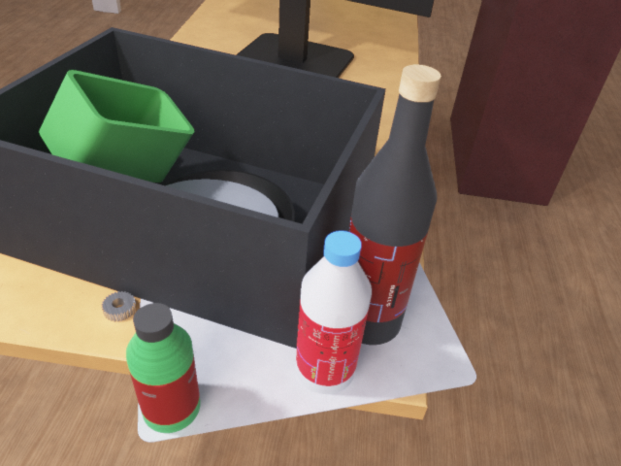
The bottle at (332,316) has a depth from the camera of 45.5 cm.
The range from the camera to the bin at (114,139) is 58.7 cm.
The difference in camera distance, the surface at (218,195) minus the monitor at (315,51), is -43.6 cm.
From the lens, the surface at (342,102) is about 69.9 cm away.
